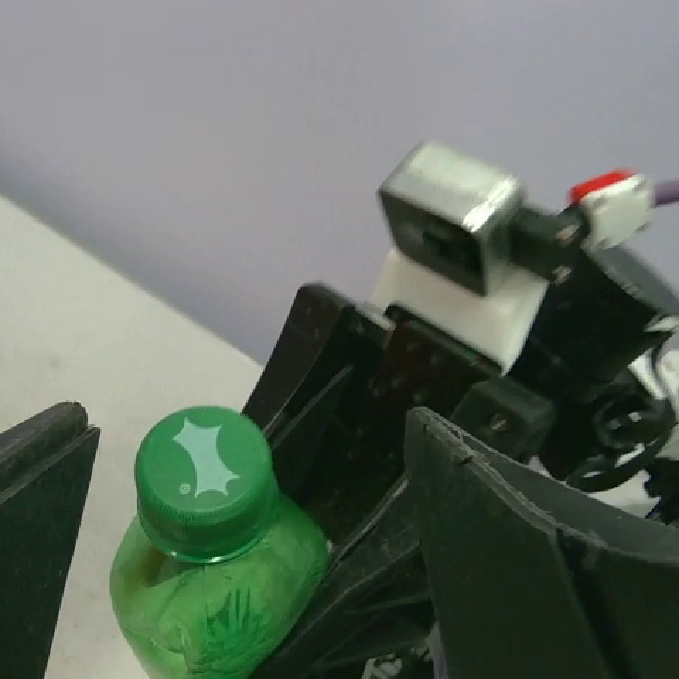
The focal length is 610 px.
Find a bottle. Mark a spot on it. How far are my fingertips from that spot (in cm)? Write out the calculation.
Where the fingertips would meet: at (244, 417), depth ~ 14.9 cm
Bottle: at (221, 558), depth ~ 13.5 cm
Forward = object depth - fingertip depth = 13.5 - 14.9 = -1.4 cm
Right of the fingertips ~ -0.5 cm
Down from the fingertips ~ 3.0 cm
Distance = sqrt(forward**2 + right**2 + down**2) = sqrt((-1.4)**2 + (-0.5)**2 + 3.0**2) = 3.3 cm
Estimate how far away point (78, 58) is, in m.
0.740
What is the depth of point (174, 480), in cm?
12.7
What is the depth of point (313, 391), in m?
0.228
